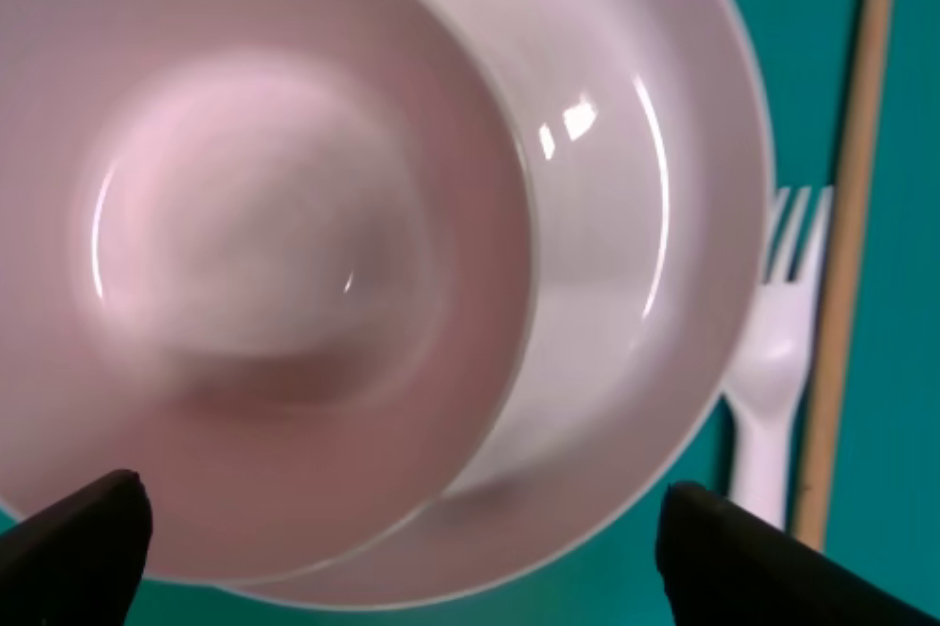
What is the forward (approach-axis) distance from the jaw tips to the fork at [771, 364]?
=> approx. 0.055 meters
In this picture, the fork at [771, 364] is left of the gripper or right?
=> right
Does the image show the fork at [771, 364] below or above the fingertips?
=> above
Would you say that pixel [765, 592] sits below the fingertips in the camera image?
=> yes
